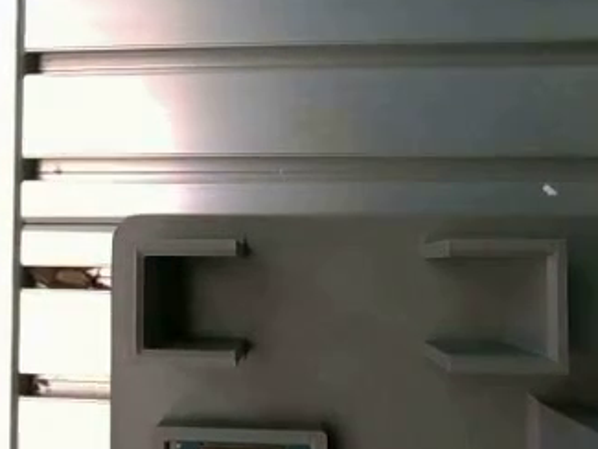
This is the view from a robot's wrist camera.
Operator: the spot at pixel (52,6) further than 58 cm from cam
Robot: No.
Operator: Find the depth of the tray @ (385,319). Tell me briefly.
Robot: From the viewpoint of this photo, the tray @ (385,319) is 25.2 cm away.
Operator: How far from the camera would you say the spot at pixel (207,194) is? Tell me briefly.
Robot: The spot at pixel (207,194) appears at a camera distance of 26.0 cm.
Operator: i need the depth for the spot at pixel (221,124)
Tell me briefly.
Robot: From where the picture was taken, the spot at pixel (221,124) is about 26.1 cm away.
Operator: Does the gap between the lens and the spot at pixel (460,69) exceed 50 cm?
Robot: No.
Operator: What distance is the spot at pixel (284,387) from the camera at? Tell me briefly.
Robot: The distance between the lens and the spot at pixel (284,387) is 25.1 cm.
